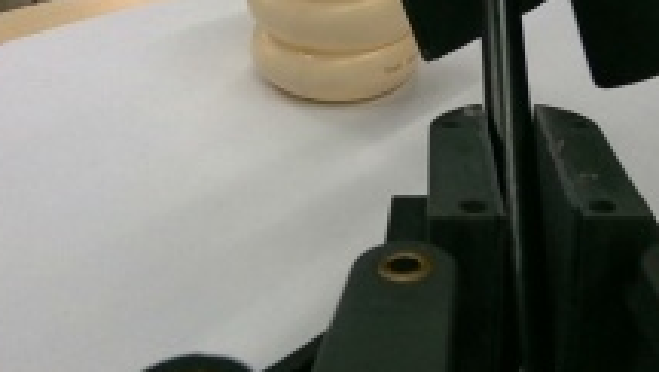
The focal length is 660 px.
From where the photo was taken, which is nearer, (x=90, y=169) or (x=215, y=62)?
(x=90, y=169)

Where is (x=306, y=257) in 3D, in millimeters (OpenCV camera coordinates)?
(-8, 29, 282)

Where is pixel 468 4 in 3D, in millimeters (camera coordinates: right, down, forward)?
(32, -41, 145)

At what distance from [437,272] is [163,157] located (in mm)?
289

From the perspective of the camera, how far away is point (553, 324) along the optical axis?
78mm

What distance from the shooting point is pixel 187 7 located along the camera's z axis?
0.487 m

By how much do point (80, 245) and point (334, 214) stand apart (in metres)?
0.102

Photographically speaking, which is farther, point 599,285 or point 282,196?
point 282,196

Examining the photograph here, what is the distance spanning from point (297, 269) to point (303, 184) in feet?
0.181

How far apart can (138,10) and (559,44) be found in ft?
0.975

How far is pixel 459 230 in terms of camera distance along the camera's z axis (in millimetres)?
73

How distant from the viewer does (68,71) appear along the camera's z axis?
0.410m

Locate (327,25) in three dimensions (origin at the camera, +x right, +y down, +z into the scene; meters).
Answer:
(0.000, -0.083, 0.340)

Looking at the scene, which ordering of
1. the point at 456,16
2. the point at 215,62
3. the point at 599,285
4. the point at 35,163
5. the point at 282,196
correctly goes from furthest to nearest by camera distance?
the point at 215,62 > the point at 35,163 > the point at 282,196 > the point at 456,16 > the point at 599,285

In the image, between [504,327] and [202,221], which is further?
[202,221]

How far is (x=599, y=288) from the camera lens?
2.79 inches

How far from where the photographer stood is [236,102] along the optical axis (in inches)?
15.03

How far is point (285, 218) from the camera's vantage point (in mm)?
302

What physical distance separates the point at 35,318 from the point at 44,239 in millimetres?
43

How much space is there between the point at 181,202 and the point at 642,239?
262 mm

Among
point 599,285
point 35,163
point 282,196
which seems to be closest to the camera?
point 599,285

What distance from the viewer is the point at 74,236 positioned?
11.68 inches

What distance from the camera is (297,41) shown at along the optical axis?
0.352m
